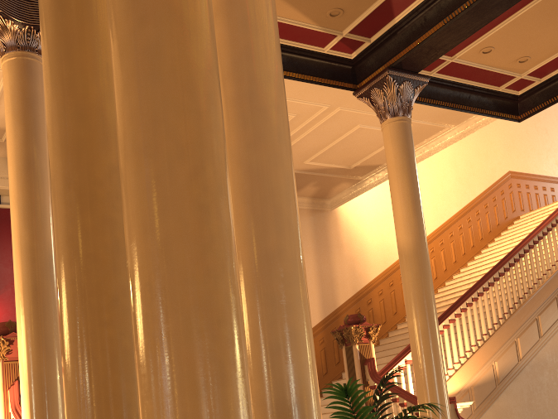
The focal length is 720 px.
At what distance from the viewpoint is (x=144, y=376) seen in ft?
6.92

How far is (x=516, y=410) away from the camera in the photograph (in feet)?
33.6

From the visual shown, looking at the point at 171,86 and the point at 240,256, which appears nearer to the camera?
the point at 171,86

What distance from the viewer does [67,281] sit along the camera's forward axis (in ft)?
9.47

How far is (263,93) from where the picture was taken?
3573 millimetres

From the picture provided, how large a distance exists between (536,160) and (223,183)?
1745 cm

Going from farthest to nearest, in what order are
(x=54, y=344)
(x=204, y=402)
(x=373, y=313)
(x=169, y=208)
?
1. (x=373, y=313)
2. (x=54, y=344)
3. (x=169, y=208)
4. (x=204, y=402)

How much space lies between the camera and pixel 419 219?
330 inches

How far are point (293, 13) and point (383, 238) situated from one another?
7.80 metres

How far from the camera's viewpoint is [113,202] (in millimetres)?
2987

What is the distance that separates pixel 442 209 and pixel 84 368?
14.1 m

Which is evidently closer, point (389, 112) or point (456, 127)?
point (389, 112)

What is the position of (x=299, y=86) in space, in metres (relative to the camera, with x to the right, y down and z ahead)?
(0.25, -1.56, 9.76)

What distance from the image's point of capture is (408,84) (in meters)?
8.78

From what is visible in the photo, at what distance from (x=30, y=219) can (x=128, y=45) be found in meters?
4.04

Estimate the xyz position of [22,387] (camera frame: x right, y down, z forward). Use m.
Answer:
(-2.04, 1.42, 5.69)

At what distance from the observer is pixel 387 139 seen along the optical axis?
8.72 m

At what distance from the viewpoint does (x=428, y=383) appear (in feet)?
25.6

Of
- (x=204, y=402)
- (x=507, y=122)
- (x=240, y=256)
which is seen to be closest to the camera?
(x=204, y=402)

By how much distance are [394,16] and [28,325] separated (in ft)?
16.5

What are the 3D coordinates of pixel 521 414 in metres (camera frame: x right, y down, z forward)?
(3.66, 3.02, 10.28)

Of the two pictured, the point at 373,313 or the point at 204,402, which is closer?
the point at 204,402

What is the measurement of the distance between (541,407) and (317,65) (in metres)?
6.12
